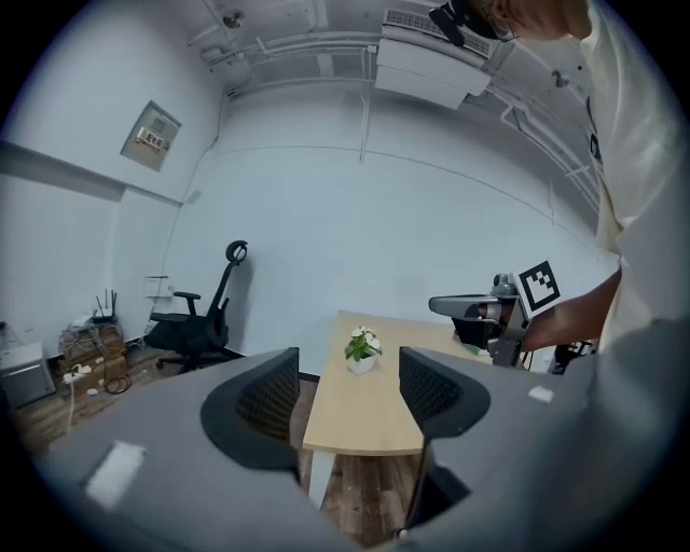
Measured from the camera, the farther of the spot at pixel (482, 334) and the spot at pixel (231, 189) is the spot at pixel (231, 189).
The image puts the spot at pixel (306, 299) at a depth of 1.26 meters.
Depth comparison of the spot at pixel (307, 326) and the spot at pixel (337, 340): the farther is the spot at pixel (307, 326).
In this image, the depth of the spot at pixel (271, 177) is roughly 1.24 meters.
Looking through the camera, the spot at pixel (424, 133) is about 1.19 meters away.
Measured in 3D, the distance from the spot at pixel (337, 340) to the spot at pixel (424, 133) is 1.88 meters.
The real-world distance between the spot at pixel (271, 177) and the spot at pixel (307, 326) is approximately 1.32 meters.
